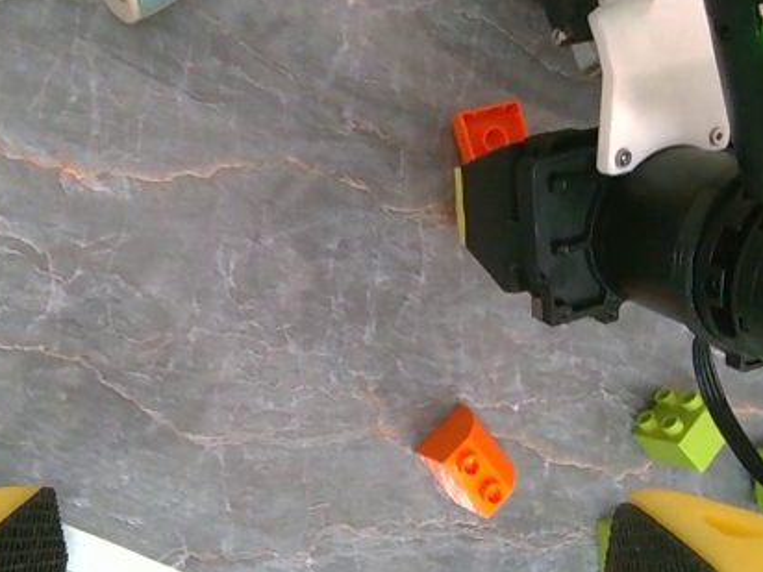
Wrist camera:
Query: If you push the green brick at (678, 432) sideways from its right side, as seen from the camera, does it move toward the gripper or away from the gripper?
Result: Toward the gripper
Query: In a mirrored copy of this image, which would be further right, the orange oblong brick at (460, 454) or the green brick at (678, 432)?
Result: The orange oblong brick
